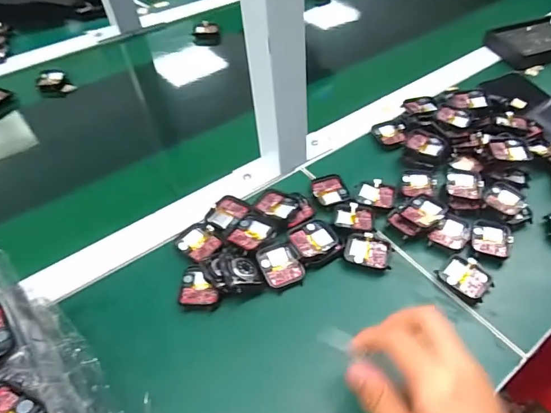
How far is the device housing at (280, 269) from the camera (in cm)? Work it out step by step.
Opposite edges: (271, 244), (290, 286)
True span ≈ 4.3 cm
Span in pixels = √((290 - 271)² + (286 - 244)²) = 46 px
Focal length ≈ 400 px
Depth = focal length × true span / span in pixels = 400 × 4.3 / 46 = 37.4 cm
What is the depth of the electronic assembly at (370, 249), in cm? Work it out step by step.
Opposite edges: (343, 251), (391, 251)
True span ≈ 4.7 cm
Span in pixels = 391 - 343 = 48 px
Depth = focal length × true span / span in pixels = 400 × 4.7 / 48 = 39.2 cm
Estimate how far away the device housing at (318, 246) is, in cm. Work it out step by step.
Opposite edges: (303, 223), (326, 263)
True span ≈ 4.5 cm
Span in pixels = √((326 - 303)² + (263 - 223)²) = 46 px
Depth = focal length × true span / span in pixels = 400 × 4.5 / 46 = 39.1 cm
